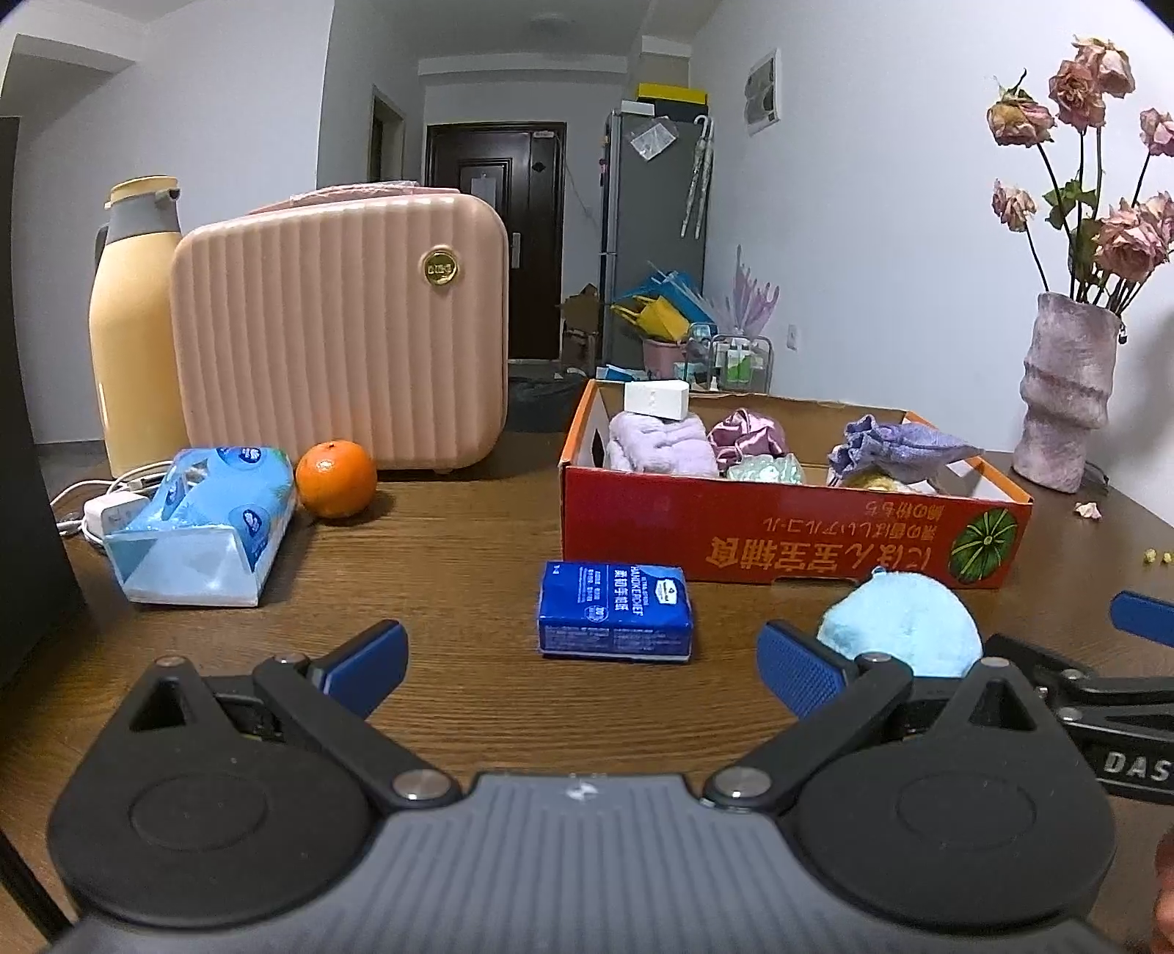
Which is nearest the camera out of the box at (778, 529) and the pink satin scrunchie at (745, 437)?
Looks like the box.
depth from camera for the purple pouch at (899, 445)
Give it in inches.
Looks like 12.6 inches.
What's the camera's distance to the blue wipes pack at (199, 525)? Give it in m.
Roughly 0.246 meters.
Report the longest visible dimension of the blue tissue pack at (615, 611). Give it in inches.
2.9 inches or so.
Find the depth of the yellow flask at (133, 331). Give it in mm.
About 363 millimeters from the camera.
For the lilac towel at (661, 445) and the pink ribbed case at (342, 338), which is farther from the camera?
My answer is the pink ribbed case.
